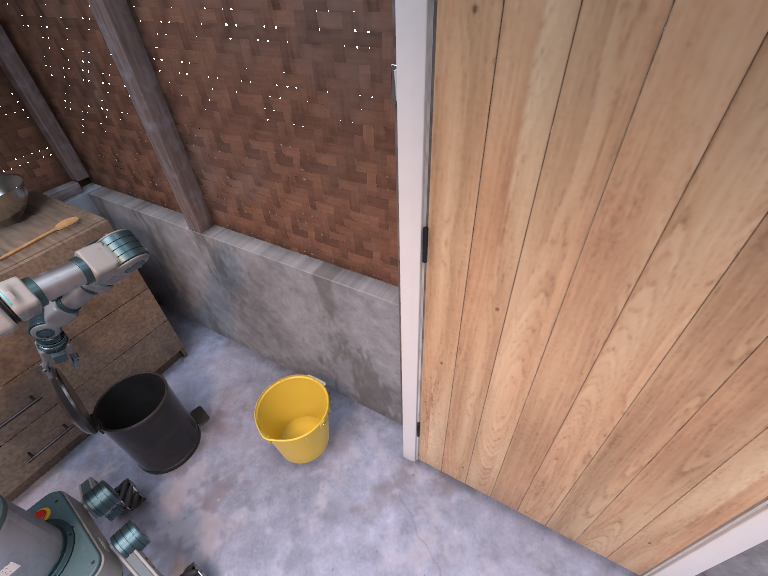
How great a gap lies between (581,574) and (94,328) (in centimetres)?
195.2

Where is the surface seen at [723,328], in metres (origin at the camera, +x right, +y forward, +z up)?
(0.555, 0.627, -0.066)

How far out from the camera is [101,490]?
3.819 ft

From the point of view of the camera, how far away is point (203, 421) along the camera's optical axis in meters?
1.652

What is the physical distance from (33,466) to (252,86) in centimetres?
162.9

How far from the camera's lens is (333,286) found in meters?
1.282

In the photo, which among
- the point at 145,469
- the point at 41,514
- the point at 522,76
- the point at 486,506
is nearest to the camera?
the point at 522,76

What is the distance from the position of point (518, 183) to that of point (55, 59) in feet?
5.820

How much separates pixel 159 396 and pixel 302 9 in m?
1.500

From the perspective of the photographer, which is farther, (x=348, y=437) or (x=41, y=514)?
(x=348, y=437)

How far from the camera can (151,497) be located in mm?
1470

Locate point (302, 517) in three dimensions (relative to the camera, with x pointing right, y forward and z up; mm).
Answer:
(-296, 1396, -835)

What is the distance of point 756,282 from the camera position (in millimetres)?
564

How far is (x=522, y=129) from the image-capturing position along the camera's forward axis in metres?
0.598

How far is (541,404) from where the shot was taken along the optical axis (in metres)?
0.963

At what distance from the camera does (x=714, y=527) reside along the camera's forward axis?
91.9 centimetres

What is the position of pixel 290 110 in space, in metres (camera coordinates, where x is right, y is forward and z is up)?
(-0.250, 1.024, 0.474)

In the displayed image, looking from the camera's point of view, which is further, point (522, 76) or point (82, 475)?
point (82, 475)

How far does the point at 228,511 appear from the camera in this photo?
1.421 meters

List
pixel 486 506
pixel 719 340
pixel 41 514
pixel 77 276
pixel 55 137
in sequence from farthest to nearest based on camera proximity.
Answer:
pixel 55 137 → pixel 486 506 → pixel 41 514 → pixel 77 276 → pixel 719 340

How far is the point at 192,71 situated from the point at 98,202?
1.100 metres

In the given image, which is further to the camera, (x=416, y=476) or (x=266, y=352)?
(x=266, y=352)

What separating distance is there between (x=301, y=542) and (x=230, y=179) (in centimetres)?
128.8
